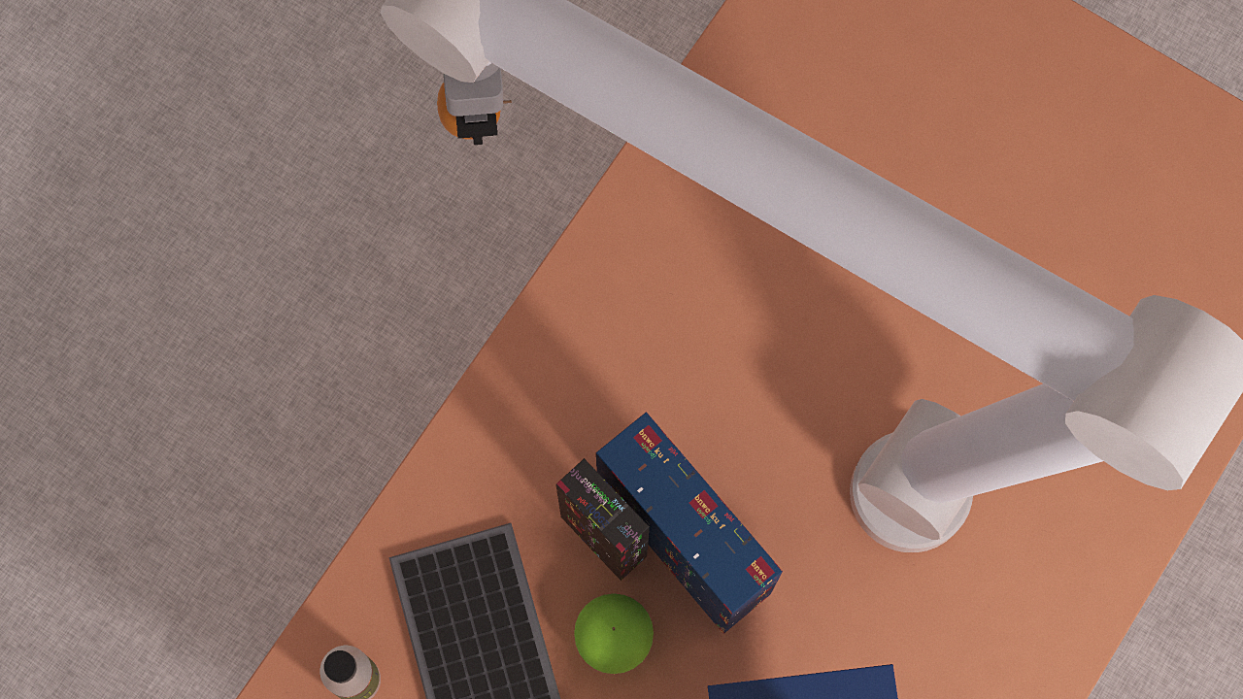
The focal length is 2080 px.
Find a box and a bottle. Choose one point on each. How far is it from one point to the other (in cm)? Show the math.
Box: pixel (688, 523), depth: about 198.5 cm
Bottle: pixel (350, 673), depth: about 197.9 cm
Difference in the image plane: about 35.3 cm
Depth difference = 198.5 - 197.9 = 0.6 cm
Straight-line distance = sqrt(difference in the image plane^2 + depth difference^2) = sqrt(35.3^2 + 0.6^2) = 35.3 cm
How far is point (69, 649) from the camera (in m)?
2.731
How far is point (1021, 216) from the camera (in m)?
2.235
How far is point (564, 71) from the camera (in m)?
1.595
